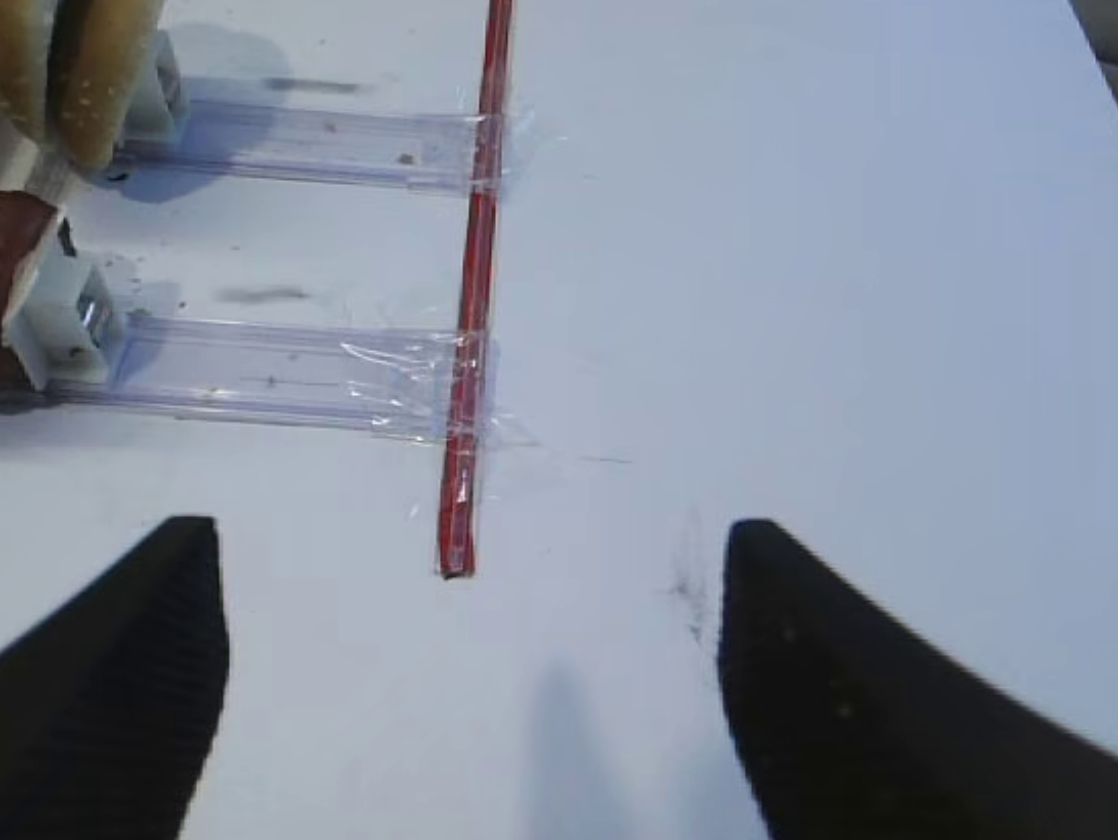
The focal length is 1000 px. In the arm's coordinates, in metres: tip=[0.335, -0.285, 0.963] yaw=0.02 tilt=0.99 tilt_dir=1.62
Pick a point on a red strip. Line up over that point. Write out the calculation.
Red strip: pixel (488, 205)
Spot straight below the gripper: (494, 827)
Error right in the image ≈ 0.000 m
Error up in the image ≈ 0.215 m
Image right, in the arm's axes = (cos(yaw), sin(yaw)) = (cos(0.02), sin(0.02)) = (1.000, 0.020)
Image up, in the arm's axes = (-sin(yaw), cos(yaw)) = (-0.020, 1.000)
Move = error right * image right + error up * image up = 0.000 * (1.000, 0.020) + 0.215 * (-0.020, 1.000) = (-0.004, 0.215) m
New position = tip + move = (0.335, -0.285) + (-0.004, 0.215) = (0.331, -0.070) m
Distance to move = sqrt((-0.004)^2 + 0.215^2) = 0.215 m
Lined up before moving (within 0.02 m)? 0.215 >= 0.02, so no
